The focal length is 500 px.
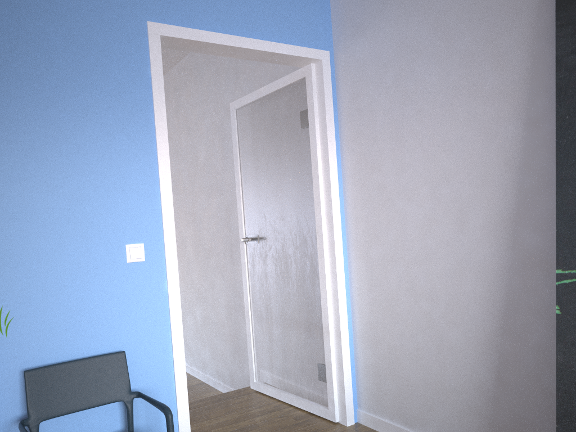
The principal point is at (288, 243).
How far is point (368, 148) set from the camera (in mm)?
2651

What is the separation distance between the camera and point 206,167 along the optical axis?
445 centimetres

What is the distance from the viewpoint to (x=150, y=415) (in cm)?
224

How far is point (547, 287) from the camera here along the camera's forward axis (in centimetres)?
188

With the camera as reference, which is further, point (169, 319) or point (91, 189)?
point (169, 319)

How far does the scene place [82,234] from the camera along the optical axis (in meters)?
2.10

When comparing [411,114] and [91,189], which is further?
[411,114]

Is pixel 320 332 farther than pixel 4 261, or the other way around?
pixel 320 332

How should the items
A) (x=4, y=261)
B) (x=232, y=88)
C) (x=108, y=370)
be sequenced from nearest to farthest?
(x=4, y=261), (x=108, y=370), (x=232, y=88)

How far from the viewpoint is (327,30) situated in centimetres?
281

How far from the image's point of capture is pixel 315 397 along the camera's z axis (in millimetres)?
3037

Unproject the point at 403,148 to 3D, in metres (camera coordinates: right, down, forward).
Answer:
(0.57, -0.47, 2.44)

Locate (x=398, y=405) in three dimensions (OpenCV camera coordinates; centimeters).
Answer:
(58, 85, 260)

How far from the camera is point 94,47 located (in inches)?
84.2

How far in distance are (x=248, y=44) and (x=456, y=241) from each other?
4.64 ft

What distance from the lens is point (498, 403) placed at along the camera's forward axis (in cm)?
209

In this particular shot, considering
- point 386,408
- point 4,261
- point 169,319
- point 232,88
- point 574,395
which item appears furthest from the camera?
point 232,88

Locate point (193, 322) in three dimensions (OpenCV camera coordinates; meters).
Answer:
(-0.94, 0.79, 4.99)

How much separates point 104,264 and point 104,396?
55 centimetres

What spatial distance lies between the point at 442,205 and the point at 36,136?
69.1 inches

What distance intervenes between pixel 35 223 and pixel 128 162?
18.2 inches

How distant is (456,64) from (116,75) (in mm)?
1479

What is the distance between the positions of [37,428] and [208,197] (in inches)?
111
